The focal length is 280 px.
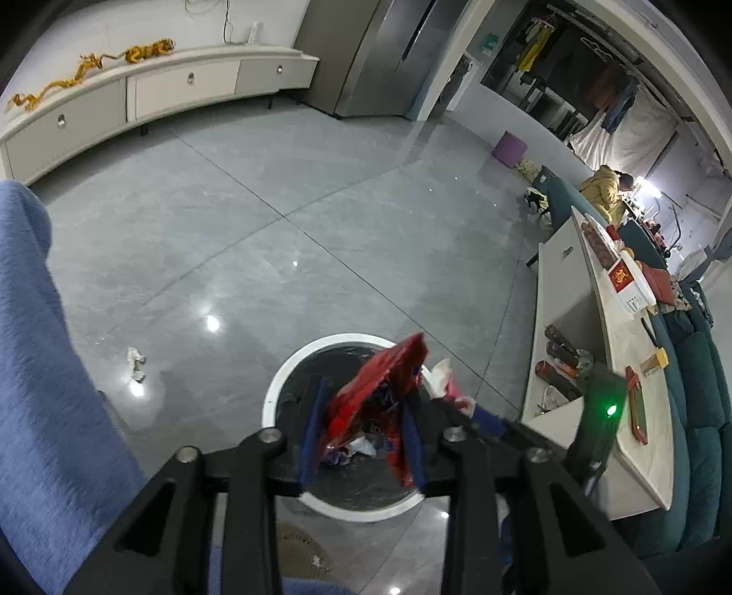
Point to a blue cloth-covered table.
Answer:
(41, 366)

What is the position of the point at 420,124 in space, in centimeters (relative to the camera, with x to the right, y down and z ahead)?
(55.0, -172.4, 218.6)

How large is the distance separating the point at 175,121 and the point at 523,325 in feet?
6.439

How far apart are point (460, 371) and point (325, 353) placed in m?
0.533

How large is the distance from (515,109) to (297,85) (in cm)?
282.8

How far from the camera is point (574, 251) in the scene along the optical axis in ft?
2.719

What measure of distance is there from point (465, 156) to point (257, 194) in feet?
6.425

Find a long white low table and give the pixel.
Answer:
(616, 336)

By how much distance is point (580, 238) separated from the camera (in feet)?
2.649

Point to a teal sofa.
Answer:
(696, 412)

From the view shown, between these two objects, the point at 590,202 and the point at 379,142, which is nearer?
the point at 379,142

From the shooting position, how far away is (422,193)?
129.0 cm

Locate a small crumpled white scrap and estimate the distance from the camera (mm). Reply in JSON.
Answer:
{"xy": [136, 364], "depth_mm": 460}

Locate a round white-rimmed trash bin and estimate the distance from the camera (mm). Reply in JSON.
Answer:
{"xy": [293, 371], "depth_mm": 336}

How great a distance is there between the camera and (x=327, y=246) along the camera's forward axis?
850 millimetres

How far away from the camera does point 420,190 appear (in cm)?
130.5

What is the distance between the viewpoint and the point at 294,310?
0.689 meters

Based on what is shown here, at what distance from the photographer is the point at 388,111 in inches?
71.92

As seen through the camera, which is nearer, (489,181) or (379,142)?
(379,142)

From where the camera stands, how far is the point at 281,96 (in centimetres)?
153.1

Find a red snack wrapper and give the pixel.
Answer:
(380, 394)

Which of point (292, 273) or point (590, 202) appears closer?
point (292, 273)

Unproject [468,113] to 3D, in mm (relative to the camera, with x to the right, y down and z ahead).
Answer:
(1393, -2539, 2829)
